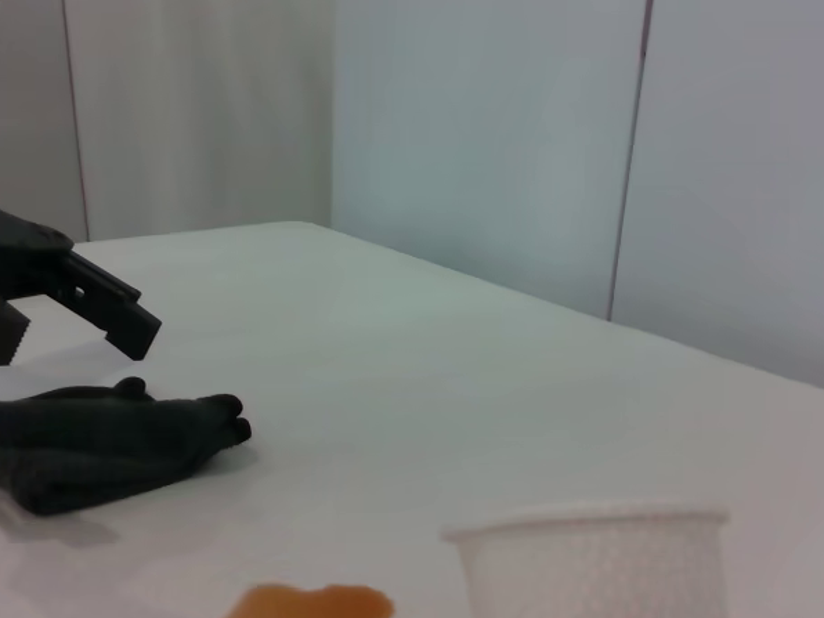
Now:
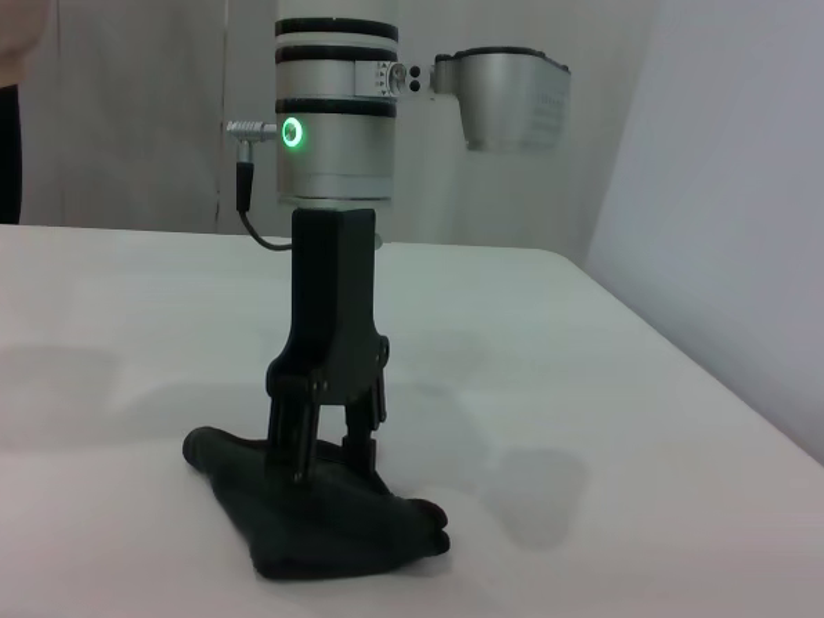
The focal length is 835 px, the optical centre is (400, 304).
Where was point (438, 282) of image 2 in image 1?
[186, 263]
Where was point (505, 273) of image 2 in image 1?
[255, 245]
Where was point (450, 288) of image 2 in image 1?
[199, 265]
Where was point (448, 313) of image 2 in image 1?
[202, 283]
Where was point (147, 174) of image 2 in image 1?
out of view
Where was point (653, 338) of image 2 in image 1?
[412, 264]
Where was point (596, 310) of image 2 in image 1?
[353, 256]
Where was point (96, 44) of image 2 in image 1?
out of view
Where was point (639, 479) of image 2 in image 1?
[428, 360]
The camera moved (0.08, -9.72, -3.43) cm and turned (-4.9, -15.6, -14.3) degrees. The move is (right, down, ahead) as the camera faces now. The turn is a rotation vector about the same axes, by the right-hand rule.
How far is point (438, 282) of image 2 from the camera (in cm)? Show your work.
In image 1: (186, 263)
Lens distortion: small
Without the rotation = (186, 263) rotated by (4.9, 15.6, 14.3) degrees = (440, 171)
Shift in y = 171 − 282 = -111 px
Pixels from centre = 171 − 304 = -133 px
Depth = (focal length × move down − pixels from centre × move ahead) ÷ shift = (835 × (-9.72) − (-133) × (-3.43)) ÷ (-111) = (-8116.2 − 456.19) ÷ (-111) = -8572.39 ÷ (-111) = 77.2 cm
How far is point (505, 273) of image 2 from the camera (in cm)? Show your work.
In image 1: (255, 245)
Lens distortion: small
Without the rotation = (255, 245) rotated by (4.9, 15.6, 14.3) degrees = (510, 168)
Shift in y = 168 − 273 = -105 px
Pixels from centre = 168 − 304 = -136 px
Depth = (focal length × move down − pixels from centre × move ahead) ÷ shift = (835 × (-9.72) − (-136) × (-3.43)) ÷ (-105) = (-8116.2 − 466.48) ÷ (-105) = -8582.68 ÷ (-105) = 81.7 cm
